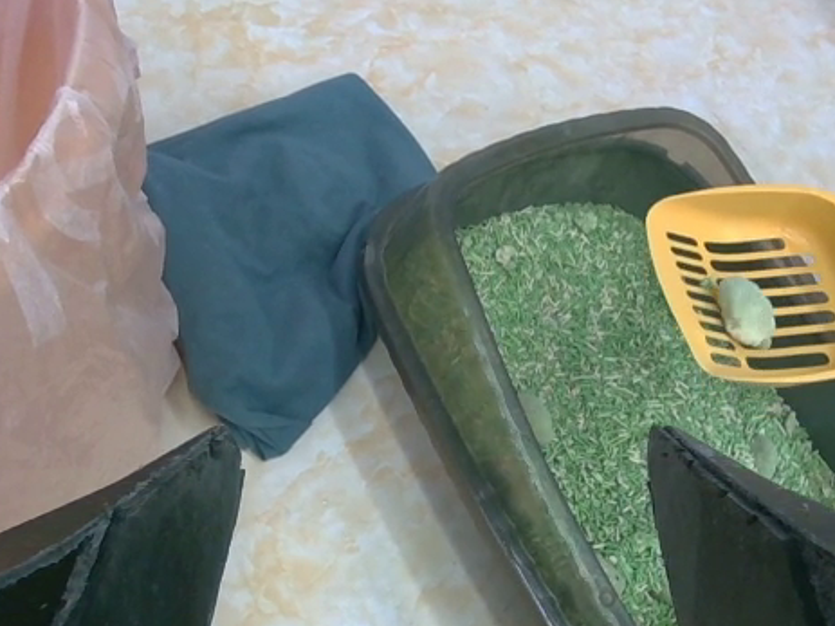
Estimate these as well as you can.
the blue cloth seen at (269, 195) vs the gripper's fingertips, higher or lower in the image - higher
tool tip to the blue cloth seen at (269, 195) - 12 in
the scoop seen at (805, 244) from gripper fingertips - 11 in
